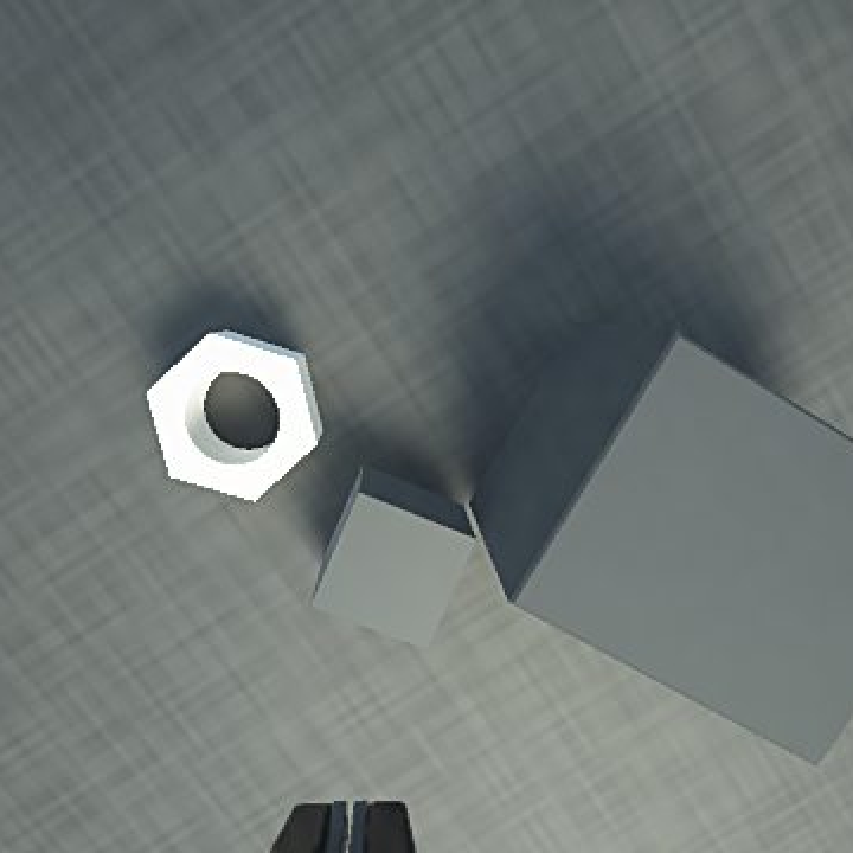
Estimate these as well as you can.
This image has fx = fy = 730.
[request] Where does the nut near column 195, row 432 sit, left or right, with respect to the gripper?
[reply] left
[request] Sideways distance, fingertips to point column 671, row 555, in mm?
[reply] right: 59 millimetres
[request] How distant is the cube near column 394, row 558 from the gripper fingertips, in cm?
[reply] approx. 9 centimetres
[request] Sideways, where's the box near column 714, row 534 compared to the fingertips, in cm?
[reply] right: 7 centimetres
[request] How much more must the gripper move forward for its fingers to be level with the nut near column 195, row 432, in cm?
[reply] approx. 10 centimetres
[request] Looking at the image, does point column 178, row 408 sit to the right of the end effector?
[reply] no
